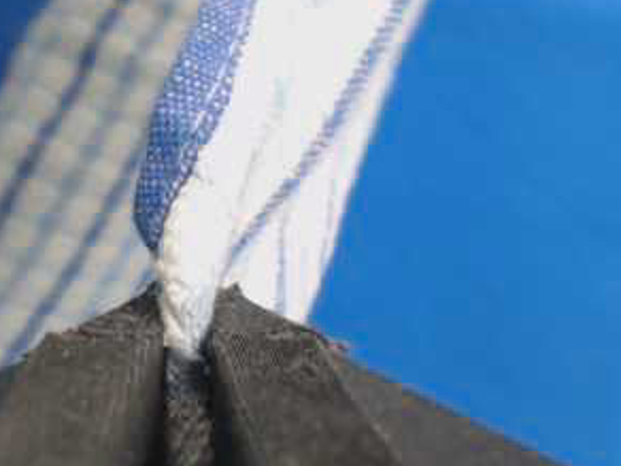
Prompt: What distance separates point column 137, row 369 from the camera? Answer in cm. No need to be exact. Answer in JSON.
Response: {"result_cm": 12}

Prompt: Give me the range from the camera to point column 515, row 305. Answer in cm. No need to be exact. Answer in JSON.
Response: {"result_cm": 32}

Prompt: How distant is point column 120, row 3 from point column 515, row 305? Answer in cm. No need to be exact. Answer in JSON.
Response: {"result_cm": 14}

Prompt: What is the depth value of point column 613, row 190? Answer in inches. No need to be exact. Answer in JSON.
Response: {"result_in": 13}

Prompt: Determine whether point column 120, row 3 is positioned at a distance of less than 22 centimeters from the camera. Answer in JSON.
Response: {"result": false}

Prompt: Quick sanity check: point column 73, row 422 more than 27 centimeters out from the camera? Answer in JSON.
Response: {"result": false}

